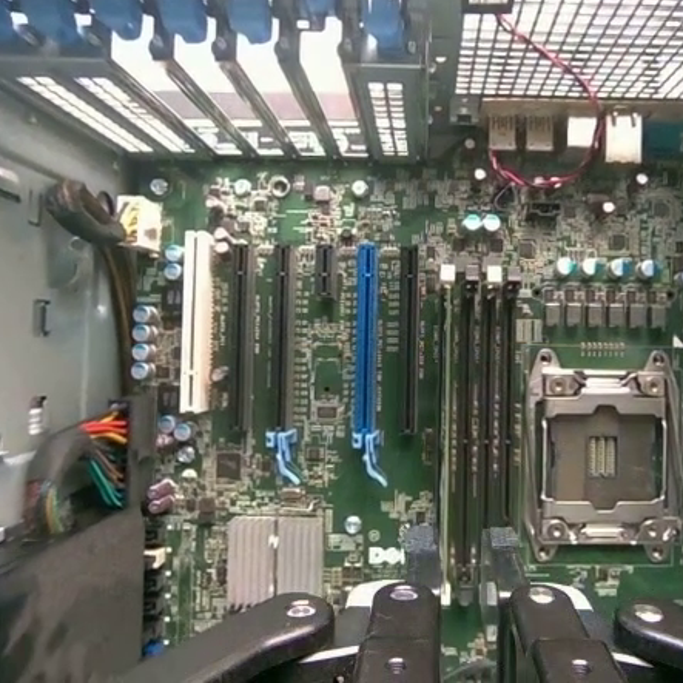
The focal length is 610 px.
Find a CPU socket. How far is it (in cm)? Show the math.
Position in the image: (602, 444)
Endpoints: (603, 370), (603, 545)
Size in the image = 545 - 370 = 175 px
Real size ≈ 8.5 cm
Distance from the camera = focal length * real size / size in the image = 610 * 8.5 / 175 = 29.6 cm
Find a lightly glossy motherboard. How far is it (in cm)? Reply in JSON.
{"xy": [389, 350], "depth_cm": 30.2}
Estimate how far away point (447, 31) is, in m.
0.211
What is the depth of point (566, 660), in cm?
8.5
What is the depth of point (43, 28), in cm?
18.9
